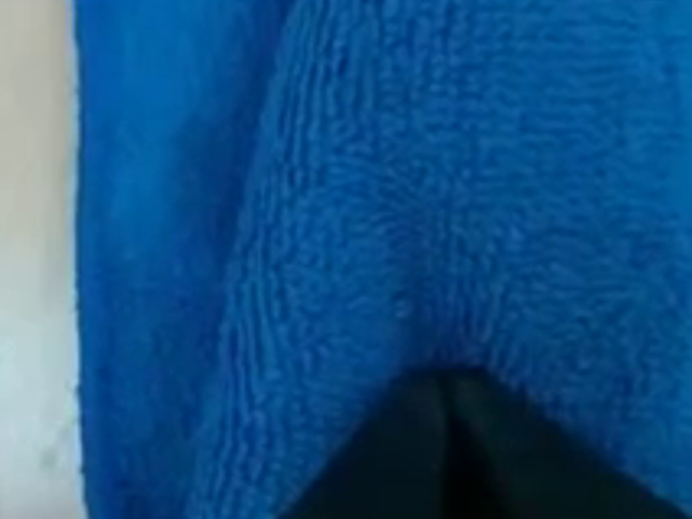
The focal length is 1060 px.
Question: What's the distance from my viewpoint to pixel (187, 354)?
Answer: Approximately 10.4 centimetres.

Question: How far away does pixel (383, 24) sit from the point where this was shot?
Answer: Approximately 10.3 centimetres.

Question: please estimate depth for pixel (93, 279)
Answer: Approximately 10.7 centimetres.

Question: How far is pixel (187, 354) away from pixel (383, 24)?
Answer: Approximately 3.8 centimetres.

Question: What's the 3D distance pixel (612, 141) to pixel (93, 279)?
Answer: Approximately 5.3 centimetres.

Question: What's the range from the camera to pixel (4, 83)?
Answer: Approximately 11.3 centimetres.

Question: the depth at pixel (266, 252)?
Answer: Approximately 10.1 centimetres.

